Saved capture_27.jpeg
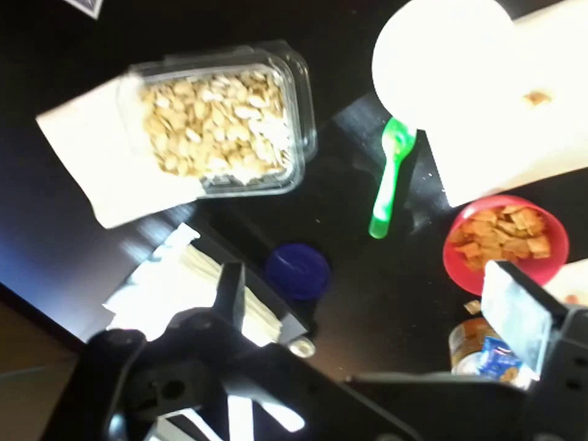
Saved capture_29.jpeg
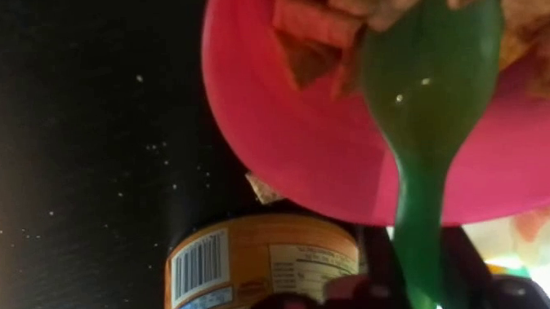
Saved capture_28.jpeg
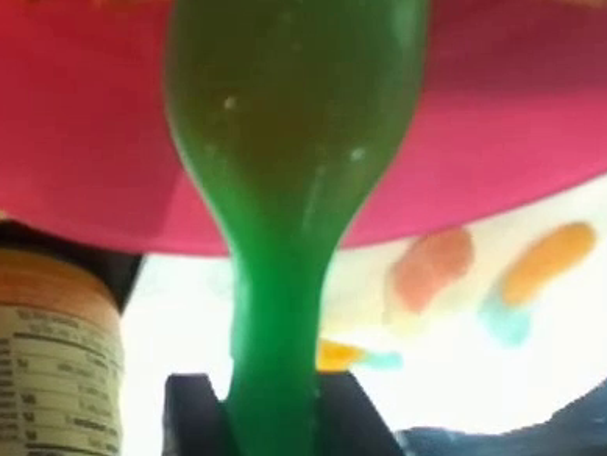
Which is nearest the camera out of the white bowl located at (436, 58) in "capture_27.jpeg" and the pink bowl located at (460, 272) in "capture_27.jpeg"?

It looks like the white bowl is nearer.

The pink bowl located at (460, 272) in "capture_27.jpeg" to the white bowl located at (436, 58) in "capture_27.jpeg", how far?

About 25.6 centimeters.

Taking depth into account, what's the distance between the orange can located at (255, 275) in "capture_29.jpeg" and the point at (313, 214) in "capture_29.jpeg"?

Around 3.8 centimeters.

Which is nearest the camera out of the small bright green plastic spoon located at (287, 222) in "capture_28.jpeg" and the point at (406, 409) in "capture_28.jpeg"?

The small bright green plastic spoon located at (287, 222) in "capture_28.jpeg" is closest.

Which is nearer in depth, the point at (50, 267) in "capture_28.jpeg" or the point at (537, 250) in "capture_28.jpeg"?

Pretty sure it's the point at (50, 267) in "capture_28.jpeg".

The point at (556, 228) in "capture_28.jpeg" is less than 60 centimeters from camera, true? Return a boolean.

True

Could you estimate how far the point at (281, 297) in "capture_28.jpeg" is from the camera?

Looks like 14.4 centimeters.

